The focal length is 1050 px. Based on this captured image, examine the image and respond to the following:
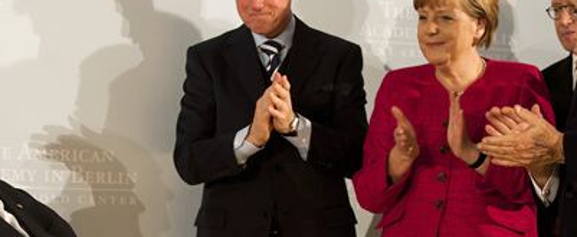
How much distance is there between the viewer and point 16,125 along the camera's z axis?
3880 mm

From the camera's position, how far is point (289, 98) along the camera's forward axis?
331cm

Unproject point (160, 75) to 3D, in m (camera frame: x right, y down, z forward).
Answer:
(-0.50, -0.17, 4.08)

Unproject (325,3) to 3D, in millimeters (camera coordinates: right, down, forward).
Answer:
(155, -479, 4357)

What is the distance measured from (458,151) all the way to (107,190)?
158 centimetres

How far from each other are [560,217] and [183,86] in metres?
1.43

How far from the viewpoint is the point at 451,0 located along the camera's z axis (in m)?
3.06

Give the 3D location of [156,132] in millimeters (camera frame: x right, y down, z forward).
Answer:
(-514, 56, 4062)

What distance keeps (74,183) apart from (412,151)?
1.52 metres

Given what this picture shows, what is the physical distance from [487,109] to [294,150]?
71cm

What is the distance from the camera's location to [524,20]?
15.4 feet

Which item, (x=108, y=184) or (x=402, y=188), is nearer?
(x=402, y=188)

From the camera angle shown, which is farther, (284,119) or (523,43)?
(523,43)

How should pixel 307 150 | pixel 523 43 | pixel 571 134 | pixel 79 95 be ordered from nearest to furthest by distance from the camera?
pixel 571 134 < pixel 307 150 < pixel 79 95 < pixel 523 43

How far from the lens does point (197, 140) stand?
3.51 m

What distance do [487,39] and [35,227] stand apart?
145 centimetres

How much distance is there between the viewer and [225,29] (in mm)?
4170

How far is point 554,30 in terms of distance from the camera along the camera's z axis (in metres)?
4.74

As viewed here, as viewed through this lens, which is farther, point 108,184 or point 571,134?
point 108,184

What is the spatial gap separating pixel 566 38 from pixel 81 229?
76.9 inches

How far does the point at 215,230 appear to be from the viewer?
3.44 meters

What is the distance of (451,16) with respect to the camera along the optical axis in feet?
10.1

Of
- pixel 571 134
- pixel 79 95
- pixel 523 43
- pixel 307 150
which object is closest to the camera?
pixel 571 134
